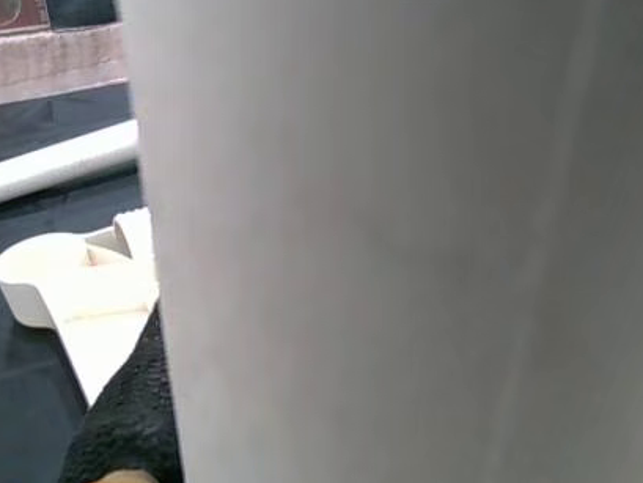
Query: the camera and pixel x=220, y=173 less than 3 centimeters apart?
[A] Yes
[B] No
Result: [B] No
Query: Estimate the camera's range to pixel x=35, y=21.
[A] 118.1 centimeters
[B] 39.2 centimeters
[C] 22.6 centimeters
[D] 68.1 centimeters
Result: [A] 118.1 centimeters
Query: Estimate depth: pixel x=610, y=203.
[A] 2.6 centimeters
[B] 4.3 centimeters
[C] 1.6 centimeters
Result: [B] 4.3 centimeters
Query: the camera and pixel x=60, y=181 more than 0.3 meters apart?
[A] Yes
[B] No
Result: [A] Yes
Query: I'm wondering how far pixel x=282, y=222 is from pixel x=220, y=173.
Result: 0.6 centimeters
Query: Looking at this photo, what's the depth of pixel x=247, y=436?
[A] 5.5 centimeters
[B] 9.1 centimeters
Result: [A] 5.5 centimeters
